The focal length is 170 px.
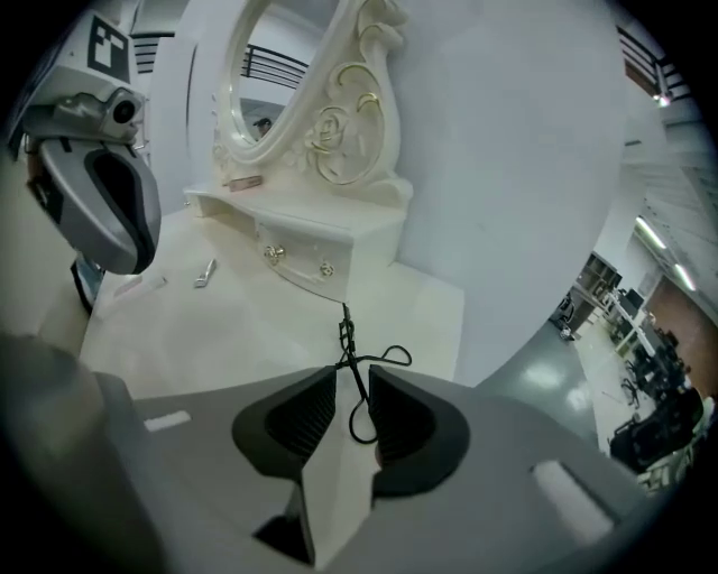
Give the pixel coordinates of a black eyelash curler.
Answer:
(350, 348)

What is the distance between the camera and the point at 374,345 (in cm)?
14.6

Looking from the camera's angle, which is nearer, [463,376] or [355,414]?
[355,414]

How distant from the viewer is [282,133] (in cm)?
23.1

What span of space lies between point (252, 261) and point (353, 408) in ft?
0.775

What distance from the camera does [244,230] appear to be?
33.5 centimetres

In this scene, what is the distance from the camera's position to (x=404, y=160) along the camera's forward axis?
0.200 metres

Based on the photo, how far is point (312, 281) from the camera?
0.181 metres

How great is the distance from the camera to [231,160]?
36.9 centimetres

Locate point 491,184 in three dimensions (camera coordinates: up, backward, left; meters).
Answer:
(0.125, -0.160, -0.172)

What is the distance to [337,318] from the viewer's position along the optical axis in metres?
0.168

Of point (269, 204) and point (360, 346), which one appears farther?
point (269, 204)

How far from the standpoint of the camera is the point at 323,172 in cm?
23.7

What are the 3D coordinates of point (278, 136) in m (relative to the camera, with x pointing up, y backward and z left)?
(0.270, -0.236, 0.140)

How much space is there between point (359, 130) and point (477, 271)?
25.7 centimetres

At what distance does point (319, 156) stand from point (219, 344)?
28.2 cm

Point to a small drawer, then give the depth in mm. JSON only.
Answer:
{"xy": [296, 261], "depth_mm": 175}

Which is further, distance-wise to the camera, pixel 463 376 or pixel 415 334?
pixel 463 376

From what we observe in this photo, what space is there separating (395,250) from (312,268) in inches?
5.80
